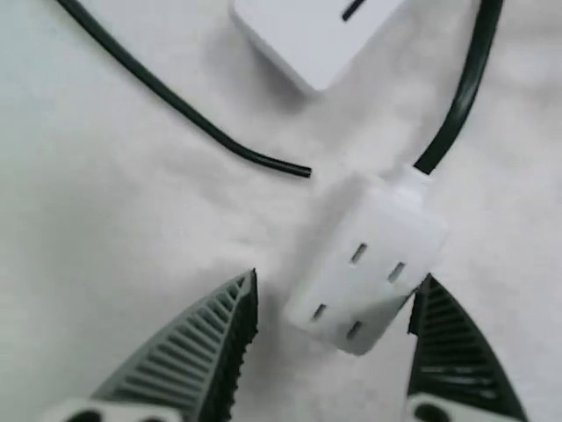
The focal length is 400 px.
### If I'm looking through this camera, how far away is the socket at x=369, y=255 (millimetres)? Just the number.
117

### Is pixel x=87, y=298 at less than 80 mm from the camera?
no

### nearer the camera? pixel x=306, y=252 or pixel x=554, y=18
pixel x=554, y=18

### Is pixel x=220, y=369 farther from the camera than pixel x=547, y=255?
no

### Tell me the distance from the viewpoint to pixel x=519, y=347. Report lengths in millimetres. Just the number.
137

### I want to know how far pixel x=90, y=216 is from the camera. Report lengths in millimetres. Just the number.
132

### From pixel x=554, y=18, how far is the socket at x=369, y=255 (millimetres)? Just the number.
77

